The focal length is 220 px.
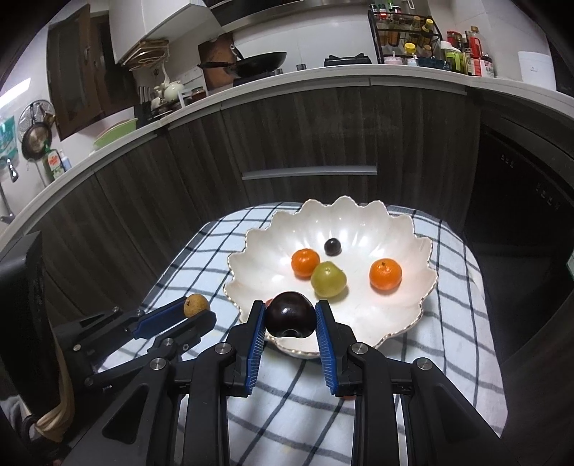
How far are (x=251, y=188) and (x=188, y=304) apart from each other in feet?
2.903

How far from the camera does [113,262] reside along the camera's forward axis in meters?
0.708

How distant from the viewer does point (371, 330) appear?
0.237 metres

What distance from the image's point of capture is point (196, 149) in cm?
90.3

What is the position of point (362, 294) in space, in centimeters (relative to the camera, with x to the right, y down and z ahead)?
(9.9, 6.6, 29.0)

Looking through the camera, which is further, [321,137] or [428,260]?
[321,137]

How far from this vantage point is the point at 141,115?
0.997 metres

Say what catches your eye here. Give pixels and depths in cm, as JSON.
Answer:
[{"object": "dark glossy plum", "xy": [290, 319], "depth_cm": 10.6}, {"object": "white scalloped bowl", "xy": [397, 315], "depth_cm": 23.2}, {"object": "dark grape", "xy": [332, 246], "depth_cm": 35.2}, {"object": "green fruit", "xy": [328, 279], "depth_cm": 27.5}, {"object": "brown rough-skinned fruit", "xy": [195, 305], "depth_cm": 15.2}]

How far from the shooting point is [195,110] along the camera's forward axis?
0.746 m

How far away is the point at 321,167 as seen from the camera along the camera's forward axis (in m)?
0.819

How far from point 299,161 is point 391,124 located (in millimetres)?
387

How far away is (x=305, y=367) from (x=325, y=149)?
2.423ft

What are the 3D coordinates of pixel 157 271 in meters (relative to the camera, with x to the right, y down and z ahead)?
(-0.657, 0.122, 0.946)

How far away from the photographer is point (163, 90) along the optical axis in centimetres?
102.4

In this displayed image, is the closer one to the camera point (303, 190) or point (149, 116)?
point (303, 190)

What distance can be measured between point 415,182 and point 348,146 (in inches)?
11.63

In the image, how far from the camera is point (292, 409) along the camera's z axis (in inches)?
7.66

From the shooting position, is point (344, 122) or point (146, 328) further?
point (344, 122)
